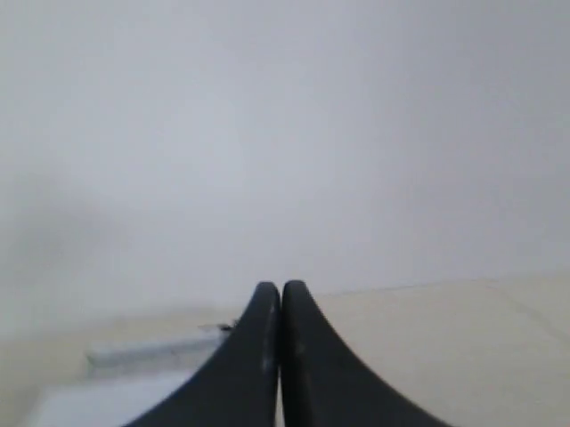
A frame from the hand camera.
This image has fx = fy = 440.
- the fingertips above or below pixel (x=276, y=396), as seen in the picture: Above.
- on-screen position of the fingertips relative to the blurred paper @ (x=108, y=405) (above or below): Above.
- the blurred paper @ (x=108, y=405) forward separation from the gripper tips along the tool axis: 26.1 cm.
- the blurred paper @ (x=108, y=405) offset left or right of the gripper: Left: 18.1 cm.
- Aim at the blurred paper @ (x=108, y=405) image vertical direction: Down.
